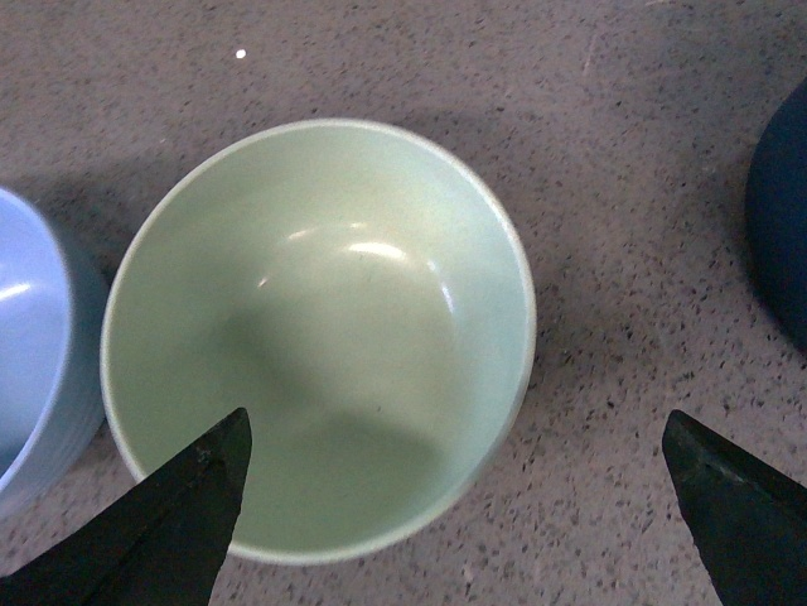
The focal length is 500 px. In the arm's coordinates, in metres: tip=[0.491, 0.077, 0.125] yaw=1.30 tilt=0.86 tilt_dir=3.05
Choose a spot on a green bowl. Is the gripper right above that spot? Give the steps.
Green bowl: pixel (320, 335)
Spot straight below the gripper: (472, 445)
Error right in the image ~ -0.058 m
Error up in the image ~ 0.042 m
Image right, in the arm's axes = (cos(yaw), sin(yaw)) = (cos(1.30), sin(1.30)) = (0.267, 0.964)
Image up, in the arm's axes = (-sin(yaw), cos(yaw)) = (-0.964, 0.267)
Move = error right * image right + error up * image up = -0.058 * (0.267, 0.964) + 0.042 * (-0.964, 0.267) = (-0.056, -0.045) m
Target = tip + move = (0.491, 0.077) + (-0.056, -0.045) = (0.435, 0.032) m
Length of the move = sqrt((-0.056)**2 + (-0.045)**2) = 0.072 m
Lined up (within 0.02 m)? 0.072 >= 0.02, so no
